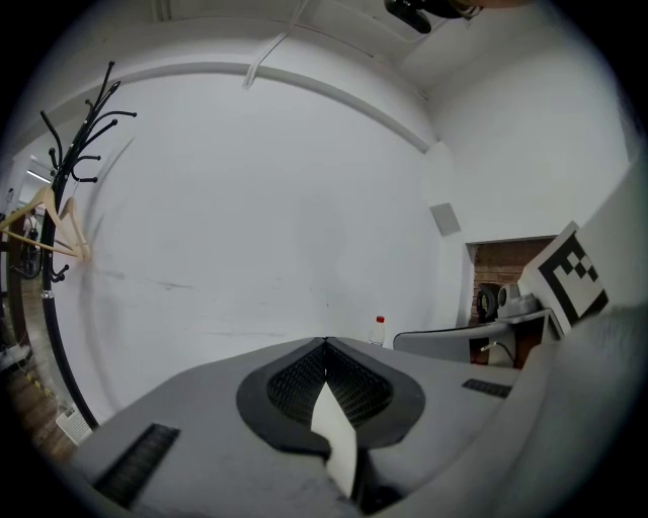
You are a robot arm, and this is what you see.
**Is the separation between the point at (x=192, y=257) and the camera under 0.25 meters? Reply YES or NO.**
NO.

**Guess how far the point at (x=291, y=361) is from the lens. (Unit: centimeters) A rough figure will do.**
7 centimeters.

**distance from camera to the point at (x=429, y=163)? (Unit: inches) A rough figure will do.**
36 inches.

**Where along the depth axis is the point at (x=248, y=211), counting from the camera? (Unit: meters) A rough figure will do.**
0.52 meters.

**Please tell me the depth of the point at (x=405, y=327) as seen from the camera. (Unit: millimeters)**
781 millimeters.

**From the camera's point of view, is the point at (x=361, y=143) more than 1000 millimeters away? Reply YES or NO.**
NO.

